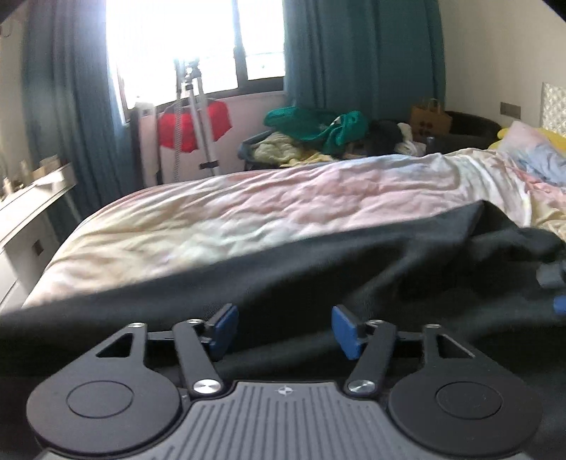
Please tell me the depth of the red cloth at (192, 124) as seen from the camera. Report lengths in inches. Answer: 44.4
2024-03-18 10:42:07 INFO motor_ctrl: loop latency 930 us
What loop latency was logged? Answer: The logged loop latency was 930 us.
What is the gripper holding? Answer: It doesn't appear to be holding anything between its fingers.
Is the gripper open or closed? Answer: It is open.
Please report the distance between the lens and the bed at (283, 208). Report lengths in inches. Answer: 19.0
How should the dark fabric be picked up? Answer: Pinch an edge and lift gently.
